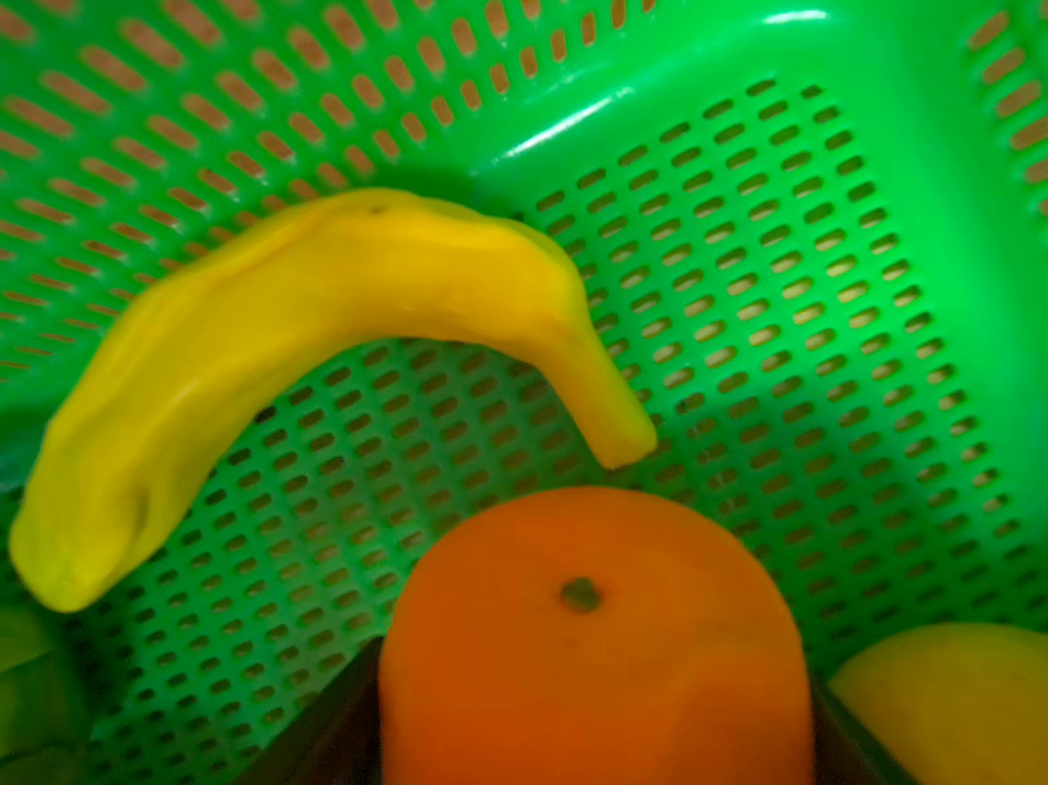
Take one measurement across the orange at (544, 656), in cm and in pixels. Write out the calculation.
Real size: about 6.4 cm
Edge pixels: (382, 656), (802, 656)
Size in the image = 802 - 382 = 420 px
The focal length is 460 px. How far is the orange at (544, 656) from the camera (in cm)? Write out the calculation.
Depth = focal length * real size / size in the image = 460 * 6.4 / 420 = 7.0 cm
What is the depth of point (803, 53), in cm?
10.7
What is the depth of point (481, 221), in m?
0.089
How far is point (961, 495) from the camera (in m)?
0.112
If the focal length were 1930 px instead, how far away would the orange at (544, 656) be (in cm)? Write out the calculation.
Depth = focal length * real size / size in the image = 1930 * 6.4 / 420 = 29.4 cm
